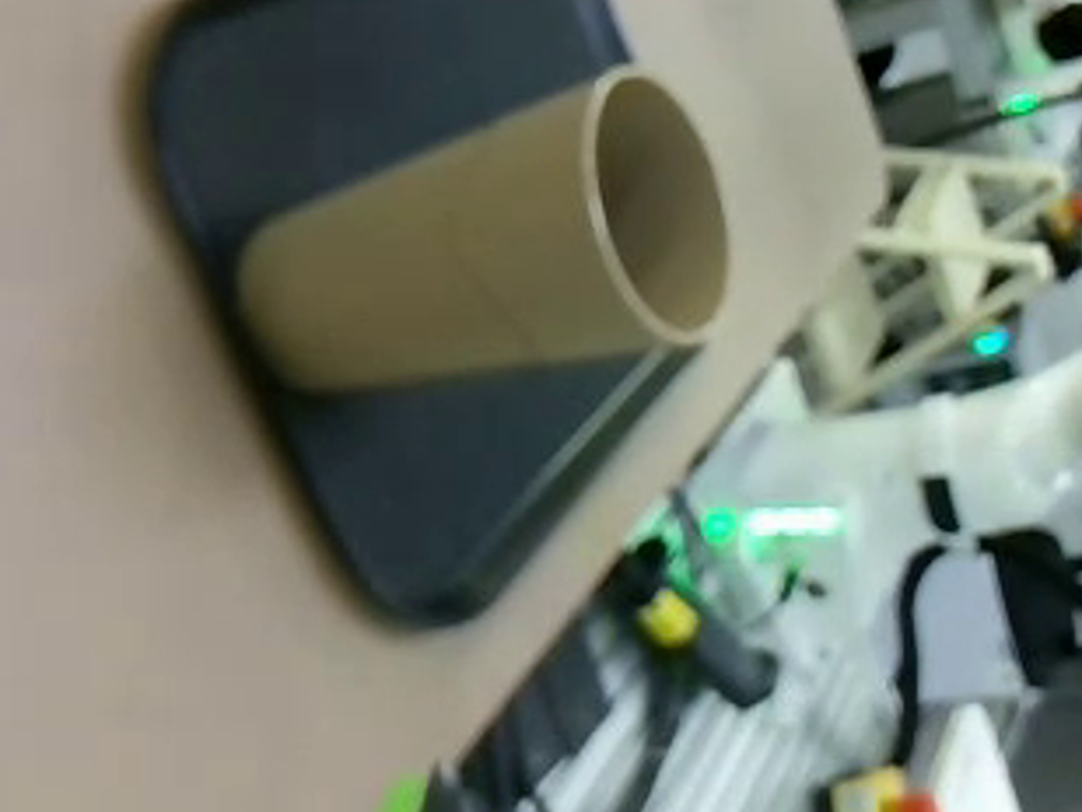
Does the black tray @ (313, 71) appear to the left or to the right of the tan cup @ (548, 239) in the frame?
left
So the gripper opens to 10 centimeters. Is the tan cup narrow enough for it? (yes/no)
Yes
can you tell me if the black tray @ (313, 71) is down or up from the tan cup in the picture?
up
